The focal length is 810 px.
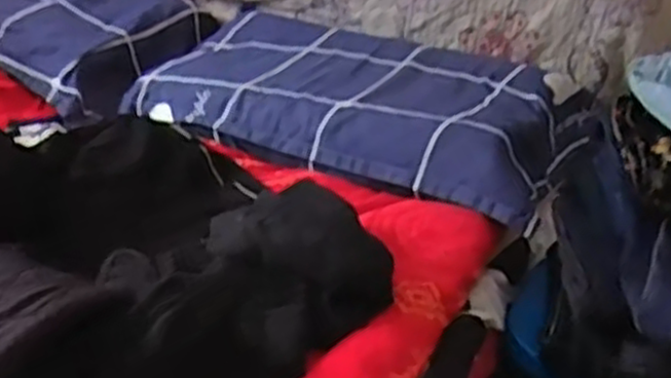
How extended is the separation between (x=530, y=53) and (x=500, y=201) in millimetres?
355

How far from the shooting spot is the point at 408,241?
89.5 centimetres

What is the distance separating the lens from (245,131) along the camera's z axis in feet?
3.635

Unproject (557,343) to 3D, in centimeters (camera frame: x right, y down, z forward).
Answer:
(23.0, 16.1, 84.4)

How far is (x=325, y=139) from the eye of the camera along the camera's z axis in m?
1.066

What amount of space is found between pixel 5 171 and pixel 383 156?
44.2 centimetres

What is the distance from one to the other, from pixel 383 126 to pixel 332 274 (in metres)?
0.324

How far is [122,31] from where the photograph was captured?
127.2cm

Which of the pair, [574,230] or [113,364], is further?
[574,230]

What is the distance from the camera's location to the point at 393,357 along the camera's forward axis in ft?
2.499

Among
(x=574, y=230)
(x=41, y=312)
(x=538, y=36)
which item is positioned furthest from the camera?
(x=538, y=36)

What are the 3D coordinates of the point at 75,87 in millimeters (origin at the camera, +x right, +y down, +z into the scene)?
(-381, -148, 1183)

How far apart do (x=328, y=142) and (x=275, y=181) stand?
8.7cm

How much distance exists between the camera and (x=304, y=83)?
3.761ft

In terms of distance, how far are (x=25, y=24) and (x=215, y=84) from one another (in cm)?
33.9

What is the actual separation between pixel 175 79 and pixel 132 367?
69.0 cm

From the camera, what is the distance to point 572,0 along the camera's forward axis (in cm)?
115.0

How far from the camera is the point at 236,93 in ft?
3.769

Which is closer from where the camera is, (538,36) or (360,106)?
(360,106)

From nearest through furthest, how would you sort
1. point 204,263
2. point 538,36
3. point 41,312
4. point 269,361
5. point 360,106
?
point 41,312 → point 269,361 → point 204,263 → point 360,106 → point 538,36

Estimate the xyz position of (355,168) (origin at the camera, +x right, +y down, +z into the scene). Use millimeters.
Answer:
(25, -25, 1032)

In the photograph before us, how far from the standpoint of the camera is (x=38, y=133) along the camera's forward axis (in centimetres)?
111.0

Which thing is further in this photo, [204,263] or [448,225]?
[448,225]
